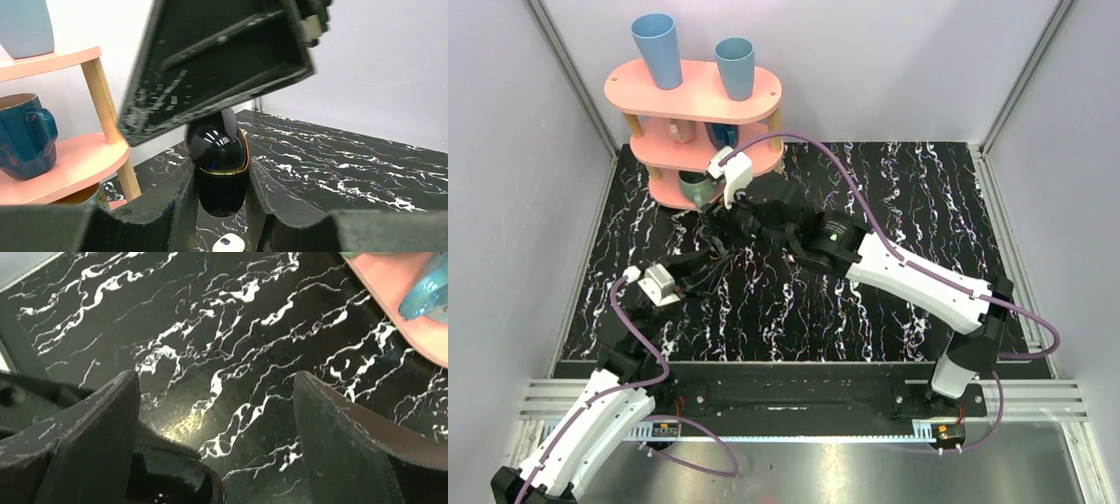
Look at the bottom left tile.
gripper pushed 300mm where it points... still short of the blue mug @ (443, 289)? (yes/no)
No.
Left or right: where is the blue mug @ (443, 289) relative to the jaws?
The side of the gripper that the blue mug @ (443, 289) is on is the right.
